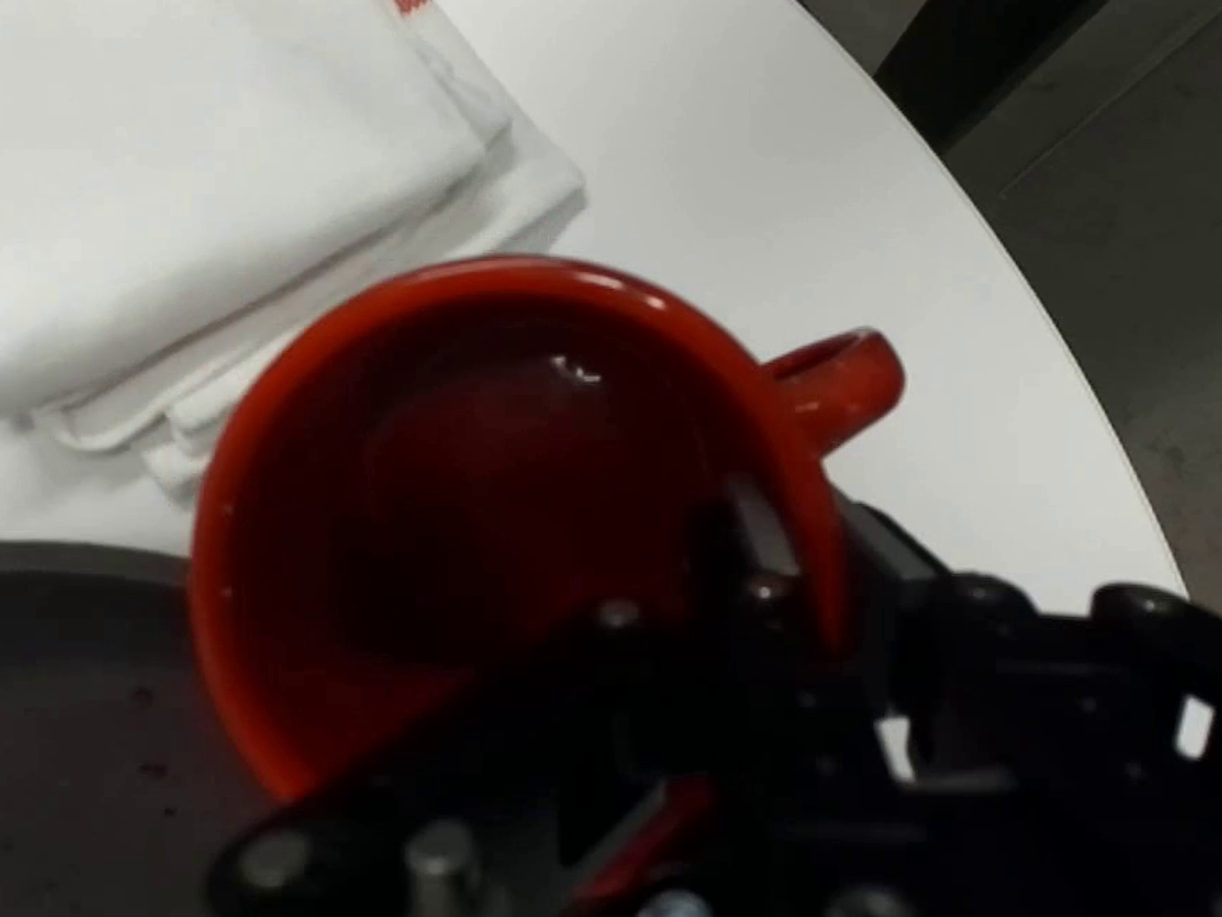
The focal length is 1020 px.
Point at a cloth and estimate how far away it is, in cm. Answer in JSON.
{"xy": [126, 112], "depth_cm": 26.5}
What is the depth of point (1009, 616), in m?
0.125
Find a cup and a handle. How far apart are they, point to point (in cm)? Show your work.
Cup: at (479, 447), depth ≈ 20.1 cm
Handle: at (839, 377), depth ≈ 17.3 cm
Difference in the image plane ≈ 6.5 cm
Depth difference = 20.1 − 17.3 = 2.8 cm
Distance = √(difference in the image plane² + depth difference²) = √(6.5² + 2.8²) = 7.1 cm
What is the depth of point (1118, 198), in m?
1.078
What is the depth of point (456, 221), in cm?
27.9
